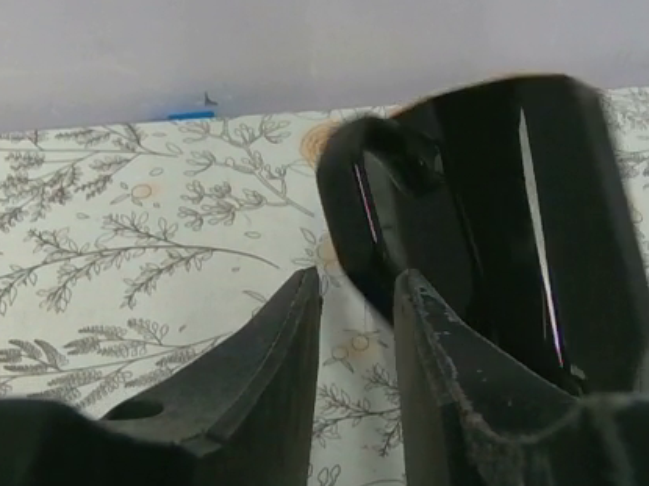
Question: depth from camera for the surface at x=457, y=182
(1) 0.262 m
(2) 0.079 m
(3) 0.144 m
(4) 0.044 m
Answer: 3

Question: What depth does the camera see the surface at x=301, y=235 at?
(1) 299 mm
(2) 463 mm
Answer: 1

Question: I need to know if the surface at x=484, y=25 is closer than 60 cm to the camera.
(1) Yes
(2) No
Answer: 1

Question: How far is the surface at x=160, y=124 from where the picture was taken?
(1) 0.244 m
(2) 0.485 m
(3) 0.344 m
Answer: 3

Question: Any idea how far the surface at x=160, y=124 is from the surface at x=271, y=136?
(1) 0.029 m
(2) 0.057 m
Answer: 2

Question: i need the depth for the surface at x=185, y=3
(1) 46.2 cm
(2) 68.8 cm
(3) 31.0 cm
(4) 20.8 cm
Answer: 3

